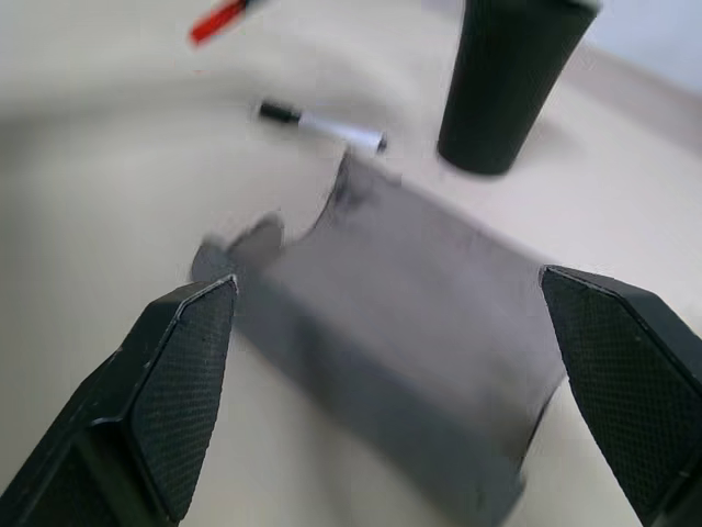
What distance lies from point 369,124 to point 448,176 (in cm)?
8.4

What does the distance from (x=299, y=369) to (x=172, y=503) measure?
11.0cm

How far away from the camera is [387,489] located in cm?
15.0

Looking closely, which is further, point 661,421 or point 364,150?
point 364,150

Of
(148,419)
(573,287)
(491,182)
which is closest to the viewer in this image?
(148,419)

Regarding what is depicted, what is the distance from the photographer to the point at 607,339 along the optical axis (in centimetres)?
7.6

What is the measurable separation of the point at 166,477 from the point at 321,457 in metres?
0.100

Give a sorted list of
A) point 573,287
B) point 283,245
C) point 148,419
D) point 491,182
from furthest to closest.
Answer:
point 491,182, point 283,245, point 573,287, point 148,419

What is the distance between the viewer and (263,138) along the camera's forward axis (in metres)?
0.319

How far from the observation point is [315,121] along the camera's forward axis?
34.7cm

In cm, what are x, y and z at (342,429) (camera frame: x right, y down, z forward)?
(-0.1, 6.3, 16.4)

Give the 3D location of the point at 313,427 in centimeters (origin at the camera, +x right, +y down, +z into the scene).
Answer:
(-1.2, 6.2, 16.3)

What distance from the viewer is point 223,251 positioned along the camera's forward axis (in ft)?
0.607

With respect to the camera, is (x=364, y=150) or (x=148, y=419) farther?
(x=364, y=150)

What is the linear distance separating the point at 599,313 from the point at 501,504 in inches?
3.05

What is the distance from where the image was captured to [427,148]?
34.4cm

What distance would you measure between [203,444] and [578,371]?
7.4 centimetres

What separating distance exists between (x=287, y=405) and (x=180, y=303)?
0.106m

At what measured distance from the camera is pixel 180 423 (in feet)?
0.224

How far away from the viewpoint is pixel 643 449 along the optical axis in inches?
2.60

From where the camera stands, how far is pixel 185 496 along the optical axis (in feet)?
0.230

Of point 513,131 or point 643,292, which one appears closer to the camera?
point 643,292

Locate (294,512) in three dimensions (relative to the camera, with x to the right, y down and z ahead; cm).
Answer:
(-1.7, 8.1, 14.0)
